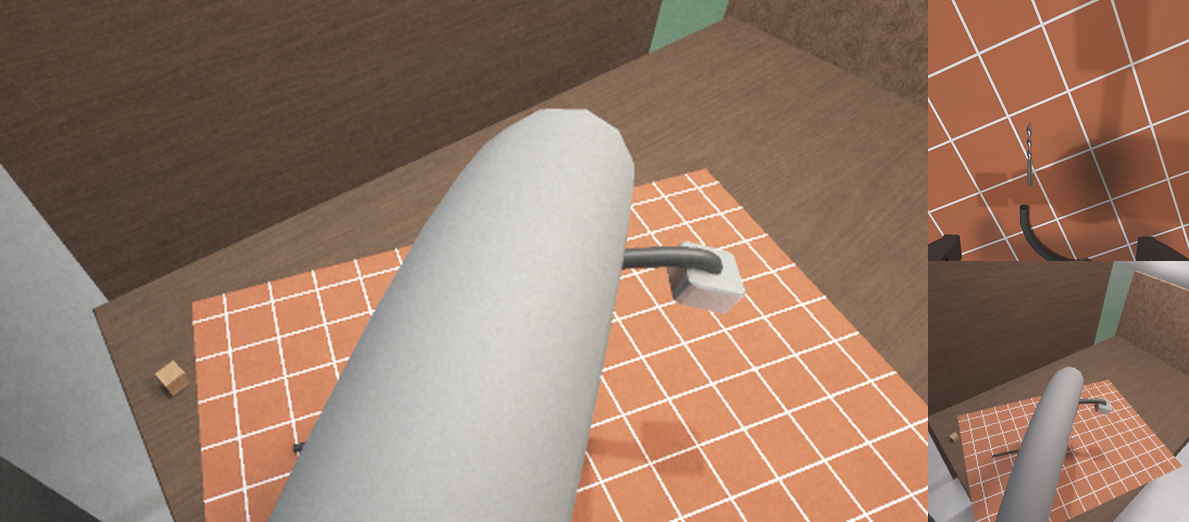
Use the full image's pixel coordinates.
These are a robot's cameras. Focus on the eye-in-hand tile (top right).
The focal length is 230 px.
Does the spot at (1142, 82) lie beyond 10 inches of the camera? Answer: No
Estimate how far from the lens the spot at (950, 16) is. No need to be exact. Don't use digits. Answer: Six inches
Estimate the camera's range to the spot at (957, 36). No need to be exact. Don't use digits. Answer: Six inches
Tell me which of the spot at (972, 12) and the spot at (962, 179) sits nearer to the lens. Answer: The spot at (972, 12)
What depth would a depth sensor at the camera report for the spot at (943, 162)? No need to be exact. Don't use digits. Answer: Seven inches
